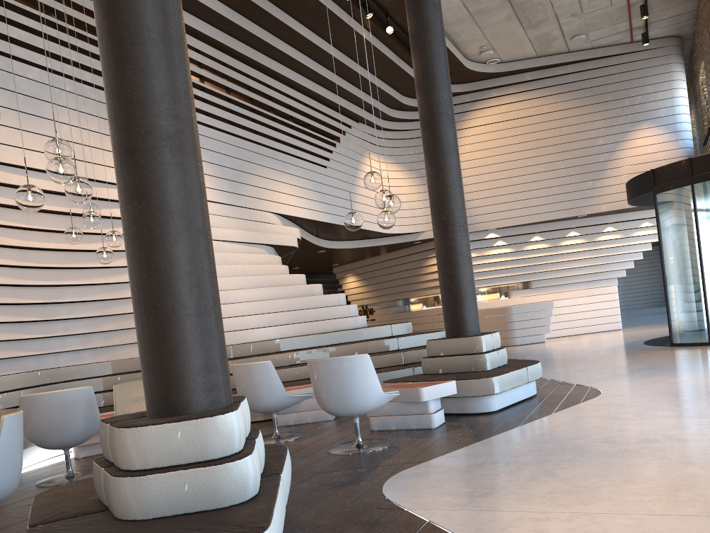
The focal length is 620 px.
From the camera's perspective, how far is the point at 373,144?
14.2 m

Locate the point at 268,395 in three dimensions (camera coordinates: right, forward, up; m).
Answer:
(-0.78, 5.53, -1.16)

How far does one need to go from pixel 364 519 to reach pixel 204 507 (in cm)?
107

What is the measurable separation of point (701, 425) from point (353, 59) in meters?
9.38

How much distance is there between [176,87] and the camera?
8.97 feet

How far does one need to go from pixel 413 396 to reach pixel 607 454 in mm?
1930

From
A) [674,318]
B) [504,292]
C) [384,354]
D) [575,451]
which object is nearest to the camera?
[575,451]

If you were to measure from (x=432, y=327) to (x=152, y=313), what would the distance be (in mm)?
13889

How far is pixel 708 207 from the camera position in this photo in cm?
924

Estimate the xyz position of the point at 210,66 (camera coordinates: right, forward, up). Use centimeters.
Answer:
(-206, 923, 282)

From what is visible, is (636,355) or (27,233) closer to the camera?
(27,233)

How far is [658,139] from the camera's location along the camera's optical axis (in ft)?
45.0

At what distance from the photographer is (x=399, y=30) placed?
11.6 meters

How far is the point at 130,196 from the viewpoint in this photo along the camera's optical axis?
2.65 metres

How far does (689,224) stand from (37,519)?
952cm

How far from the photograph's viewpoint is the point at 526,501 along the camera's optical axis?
120 inches

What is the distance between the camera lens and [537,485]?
330cm

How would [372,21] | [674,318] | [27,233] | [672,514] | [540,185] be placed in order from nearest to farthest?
[672,514] → [27,233] → [674,318] → [372,21] → [540,185]

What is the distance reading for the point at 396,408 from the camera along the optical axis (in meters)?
5.51

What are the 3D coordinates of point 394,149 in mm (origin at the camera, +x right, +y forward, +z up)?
(900, 14719, 2656)

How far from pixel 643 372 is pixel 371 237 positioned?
26.9 ft

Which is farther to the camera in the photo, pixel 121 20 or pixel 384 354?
pixel 384 354

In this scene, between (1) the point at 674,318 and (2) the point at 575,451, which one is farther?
(1) the point at 674,318
